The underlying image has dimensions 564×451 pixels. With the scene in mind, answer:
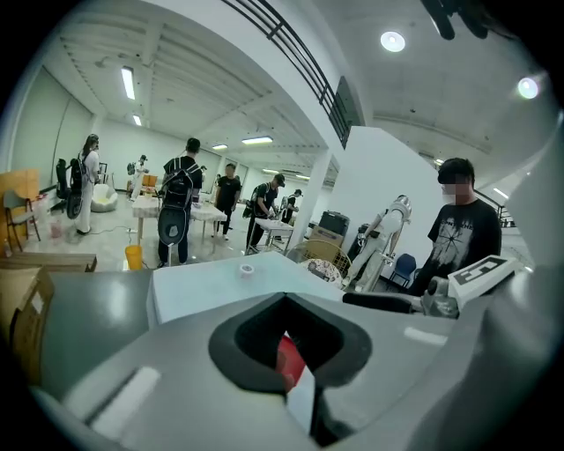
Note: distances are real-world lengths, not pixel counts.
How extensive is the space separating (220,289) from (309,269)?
2.768 feet

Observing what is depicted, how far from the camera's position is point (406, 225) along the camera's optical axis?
2.226 metres

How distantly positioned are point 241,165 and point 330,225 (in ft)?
13.889

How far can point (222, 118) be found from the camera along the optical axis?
2.519 metres

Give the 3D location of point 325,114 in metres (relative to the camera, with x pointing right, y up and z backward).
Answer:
(0.768, 2.073, -1.973)

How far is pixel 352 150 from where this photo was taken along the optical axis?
2.876m

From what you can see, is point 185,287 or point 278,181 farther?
point 278,181

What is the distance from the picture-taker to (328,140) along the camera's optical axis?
2.319 metres

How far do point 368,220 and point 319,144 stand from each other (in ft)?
6.422

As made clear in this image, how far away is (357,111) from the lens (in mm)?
3318

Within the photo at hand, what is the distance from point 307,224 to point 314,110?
2150 mm

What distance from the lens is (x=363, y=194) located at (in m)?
2.740

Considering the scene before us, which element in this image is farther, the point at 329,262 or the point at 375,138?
the point at 375,138

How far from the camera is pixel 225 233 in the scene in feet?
9.564

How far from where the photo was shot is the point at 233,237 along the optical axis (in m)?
3.082

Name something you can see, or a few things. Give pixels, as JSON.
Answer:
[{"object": "red tray", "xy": [289, 361]}]

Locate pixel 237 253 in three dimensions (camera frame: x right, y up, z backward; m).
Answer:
(-0.893, -0.510, -2.451)

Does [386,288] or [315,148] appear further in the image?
[315,148]
